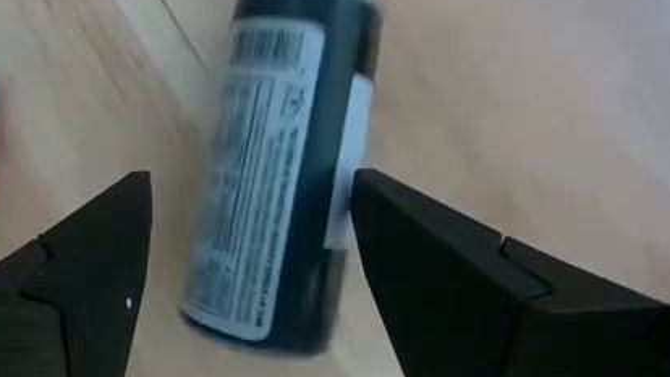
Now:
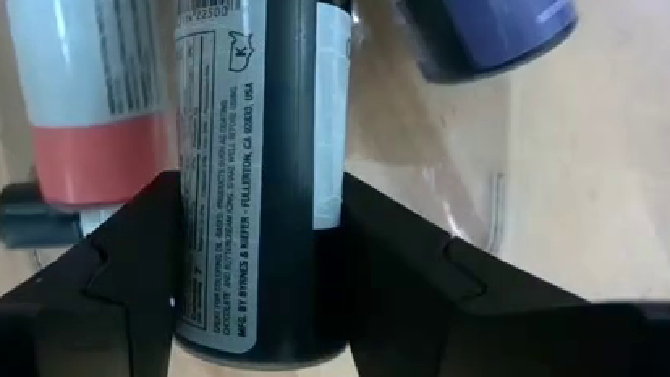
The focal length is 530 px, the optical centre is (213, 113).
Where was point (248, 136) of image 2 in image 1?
moved
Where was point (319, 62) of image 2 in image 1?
moved
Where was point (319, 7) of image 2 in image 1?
moved
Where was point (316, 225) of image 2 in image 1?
moved
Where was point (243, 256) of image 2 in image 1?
moved
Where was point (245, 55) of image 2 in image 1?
moved
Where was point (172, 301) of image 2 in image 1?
on the gripper
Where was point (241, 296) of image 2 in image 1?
moved
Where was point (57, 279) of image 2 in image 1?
on the gripper
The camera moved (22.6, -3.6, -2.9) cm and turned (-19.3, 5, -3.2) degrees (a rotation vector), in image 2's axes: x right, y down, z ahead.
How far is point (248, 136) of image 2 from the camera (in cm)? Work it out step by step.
In image 1: it moved, so can't triangulate
Depth by eye ~ 8.6 cm
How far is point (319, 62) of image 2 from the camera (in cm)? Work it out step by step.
In image 1: it moved, so can't triangulate
Depth by eye ~ 8.9 cm
